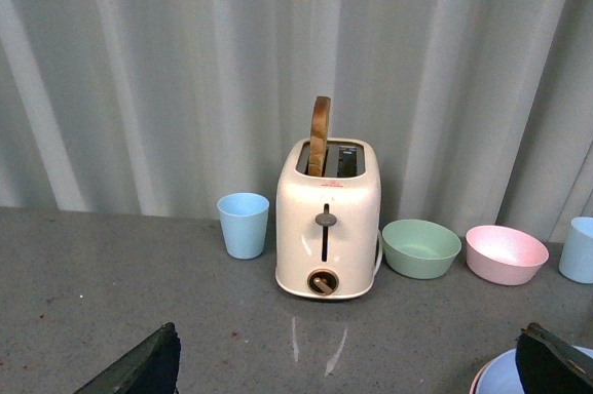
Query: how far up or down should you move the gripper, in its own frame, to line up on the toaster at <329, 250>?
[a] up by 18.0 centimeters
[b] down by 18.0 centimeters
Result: b
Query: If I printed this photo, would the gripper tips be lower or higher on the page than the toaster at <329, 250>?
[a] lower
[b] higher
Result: a
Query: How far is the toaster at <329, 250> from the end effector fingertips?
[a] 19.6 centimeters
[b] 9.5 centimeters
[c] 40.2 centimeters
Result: c
